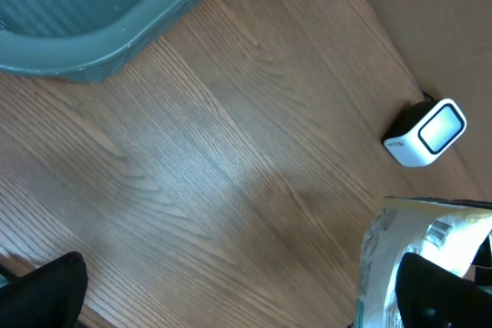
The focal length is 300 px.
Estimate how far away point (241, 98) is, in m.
0.485
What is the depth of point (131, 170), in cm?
42.7
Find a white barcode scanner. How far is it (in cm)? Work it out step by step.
Pixel: (428, 127)
Edges: (406, 110), (444, 151)
Span in pixels = √((444 - 406)² + (151 - 110)²) = 56 px
Actual span ≈ 10.8 cm
Distance = focal length × actual span / span in pixels = 300 × 10.8 / 56 = 57.9 cm
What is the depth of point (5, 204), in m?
0.372
